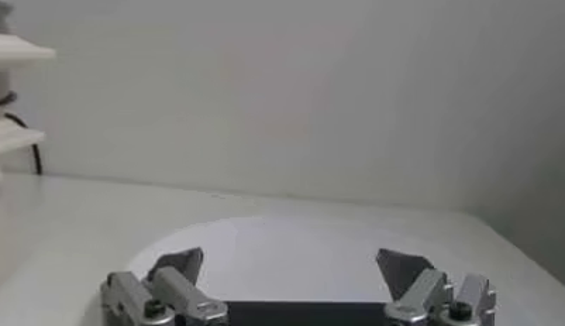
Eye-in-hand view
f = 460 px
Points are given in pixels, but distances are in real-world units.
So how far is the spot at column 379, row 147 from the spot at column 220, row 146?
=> Going straight from the spot at column 379, row 147 to the spot at column 220, row 146 covers 8.8 in.
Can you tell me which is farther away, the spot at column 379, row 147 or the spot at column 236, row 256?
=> For the spot at column 379, row 147 versus the spot at column 236, row 256, the deeper object is the spot at column 379, row 147.
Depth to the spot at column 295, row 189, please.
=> The camera sees the spot at column 295, row 189 at a depth of 26.1 in.
